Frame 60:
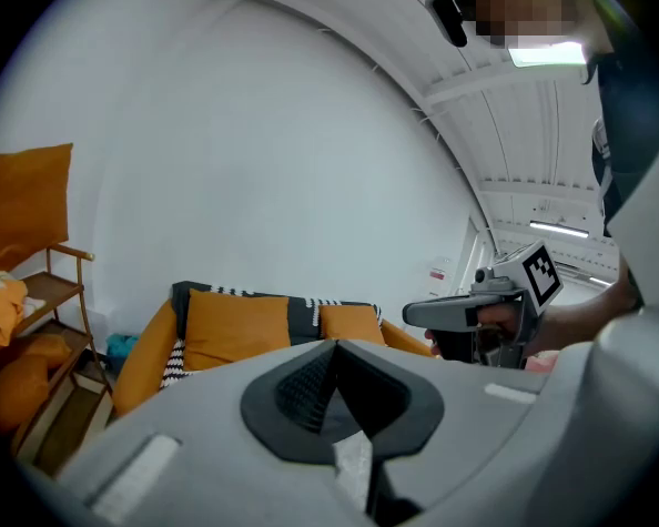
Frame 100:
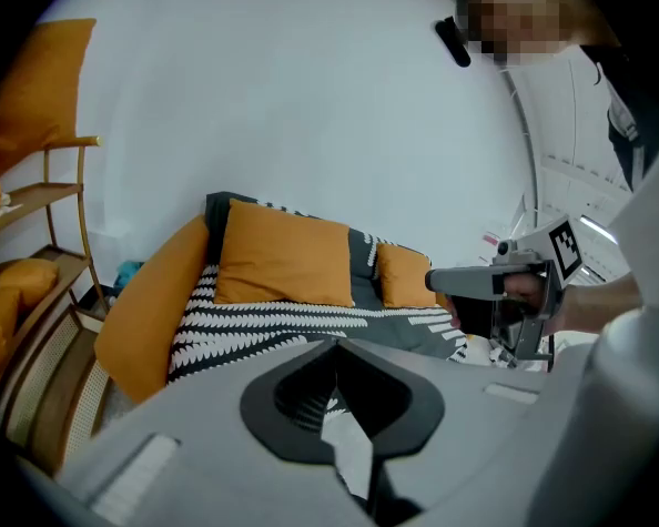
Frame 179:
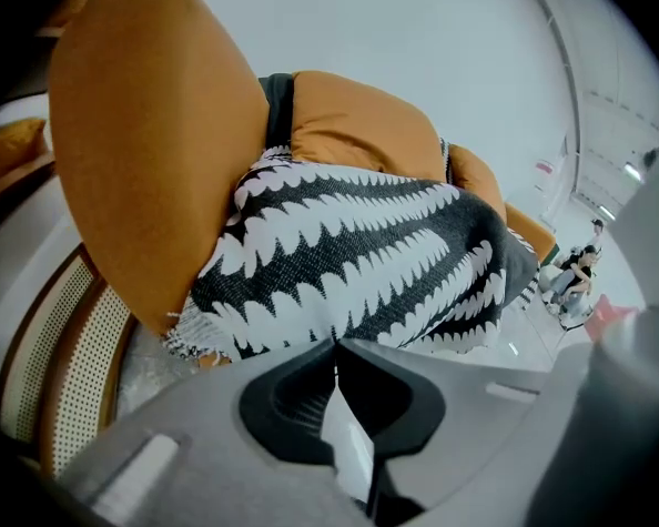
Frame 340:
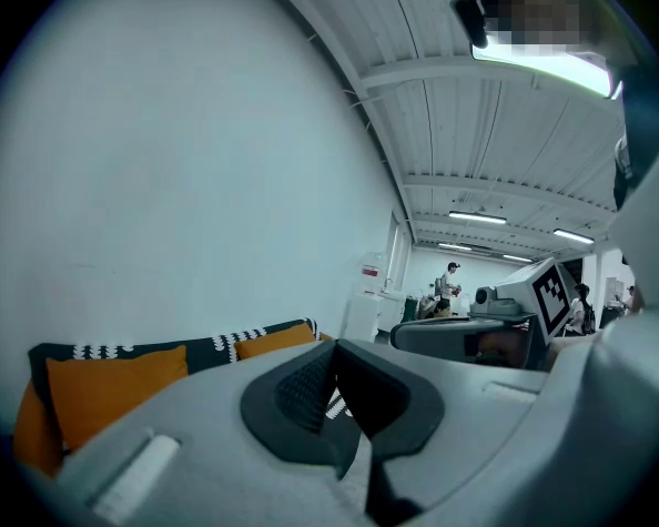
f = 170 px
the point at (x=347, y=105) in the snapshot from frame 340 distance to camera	1330 millimetres
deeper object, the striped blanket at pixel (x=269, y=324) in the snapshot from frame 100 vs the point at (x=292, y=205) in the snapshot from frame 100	the point at (x=292, y=205) in the snapshot from frame 100
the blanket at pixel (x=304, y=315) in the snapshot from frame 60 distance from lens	1108 millimetres
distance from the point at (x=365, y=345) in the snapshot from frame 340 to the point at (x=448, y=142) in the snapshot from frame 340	2781 millimetres
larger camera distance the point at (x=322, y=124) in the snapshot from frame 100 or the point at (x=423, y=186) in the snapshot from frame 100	the point at (x=423, y=186) in the snapshot from frame 100
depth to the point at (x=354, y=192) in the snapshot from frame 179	177 millimetres
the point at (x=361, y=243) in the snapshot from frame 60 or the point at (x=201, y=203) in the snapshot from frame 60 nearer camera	the point at (x=201, y=203) in the snapshot from frame 60
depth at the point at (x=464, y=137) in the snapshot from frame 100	863 millimetres
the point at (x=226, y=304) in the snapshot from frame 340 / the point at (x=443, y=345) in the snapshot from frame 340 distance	890 millimetres
